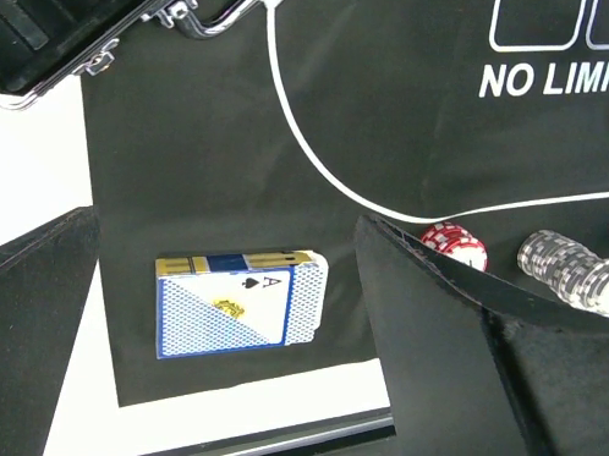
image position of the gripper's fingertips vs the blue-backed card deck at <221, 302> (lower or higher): higher
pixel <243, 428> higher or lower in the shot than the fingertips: lower
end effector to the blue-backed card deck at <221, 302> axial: 5 centimeters
